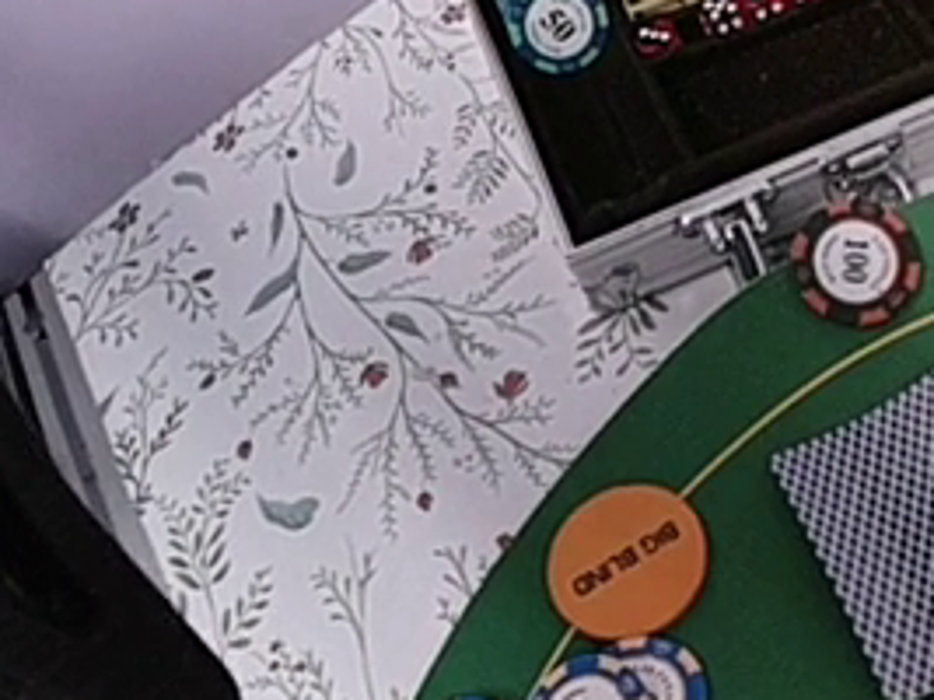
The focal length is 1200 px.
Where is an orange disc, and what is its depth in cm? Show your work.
Position in the image: (627, 568)
Edge pixels: (550, 563), (708, 563)
Apparent size = 708 - 550 = 158 px
Actual size ≈ 4.7 cm
Depth = focal length × actual size / apparent size = 1200 × 4.7 / 158 = 35.7 cm
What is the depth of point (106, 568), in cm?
11.5
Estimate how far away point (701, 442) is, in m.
0.344
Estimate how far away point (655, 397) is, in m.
0.355
